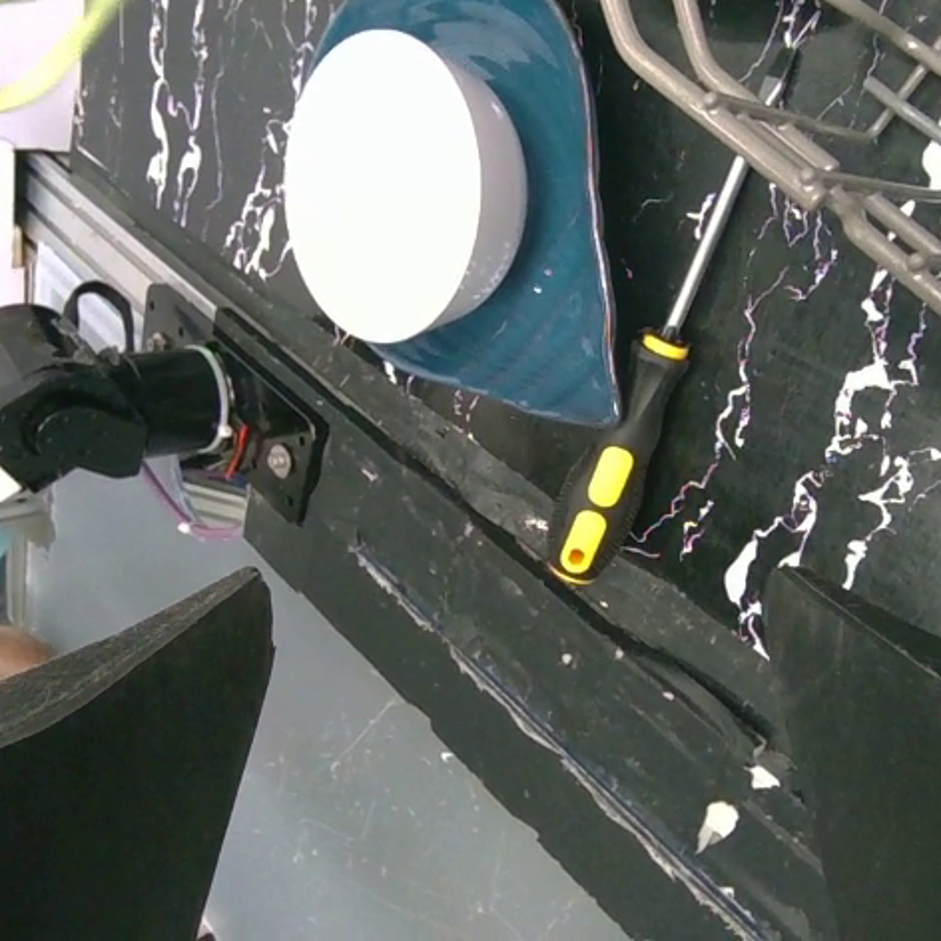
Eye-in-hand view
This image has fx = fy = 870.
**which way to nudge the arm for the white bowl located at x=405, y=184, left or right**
I'd say left.

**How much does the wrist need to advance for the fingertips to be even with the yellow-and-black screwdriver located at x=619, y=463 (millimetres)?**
Around 122 mm to go.

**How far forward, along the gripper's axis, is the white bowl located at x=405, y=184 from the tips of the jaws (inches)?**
The white bowl located at x=405, y=184 is 7.8 in ahead.

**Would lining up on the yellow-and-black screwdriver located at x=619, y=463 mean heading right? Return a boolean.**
true

